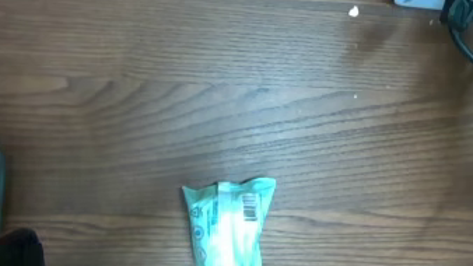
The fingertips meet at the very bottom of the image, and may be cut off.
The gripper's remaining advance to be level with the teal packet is twenty-five centimetres.
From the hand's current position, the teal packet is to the left.
